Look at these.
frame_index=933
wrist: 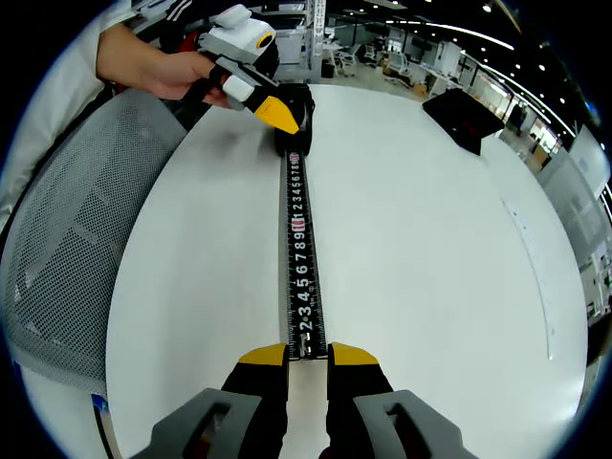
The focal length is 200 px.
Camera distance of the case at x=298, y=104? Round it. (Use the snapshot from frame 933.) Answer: 8 in
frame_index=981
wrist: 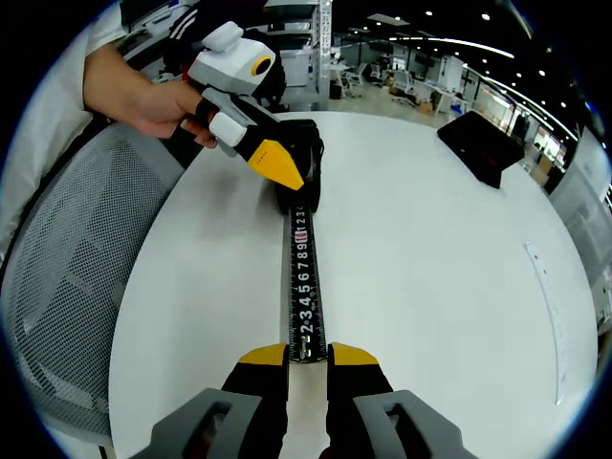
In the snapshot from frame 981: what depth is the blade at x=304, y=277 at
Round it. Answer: 5 in
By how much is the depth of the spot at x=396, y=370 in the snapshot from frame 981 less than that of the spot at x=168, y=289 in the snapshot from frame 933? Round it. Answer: 1 in
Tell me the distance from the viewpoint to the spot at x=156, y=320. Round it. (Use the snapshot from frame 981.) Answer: 6 in
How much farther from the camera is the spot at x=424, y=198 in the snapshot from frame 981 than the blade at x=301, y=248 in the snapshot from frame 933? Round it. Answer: 4 in
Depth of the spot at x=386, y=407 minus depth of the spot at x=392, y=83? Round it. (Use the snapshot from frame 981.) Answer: -127 in
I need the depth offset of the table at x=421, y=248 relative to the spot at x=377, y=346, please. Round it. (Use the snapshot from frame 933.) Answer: 2 in
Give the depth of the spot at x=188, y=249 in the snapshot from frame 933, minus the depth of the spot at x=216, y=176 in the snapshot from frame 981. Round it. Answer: -4 in
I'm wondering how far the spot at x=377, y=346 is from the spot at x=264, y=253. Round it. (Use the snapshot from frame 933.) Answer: 5 in
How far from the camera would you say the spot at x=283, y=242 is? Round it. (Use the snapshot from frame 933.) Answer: 7 in
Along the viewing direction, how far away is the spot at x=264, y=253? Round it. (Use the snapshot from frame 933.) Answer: 7 in
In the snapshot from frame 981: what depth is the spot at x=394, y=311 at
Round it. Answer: 6 in
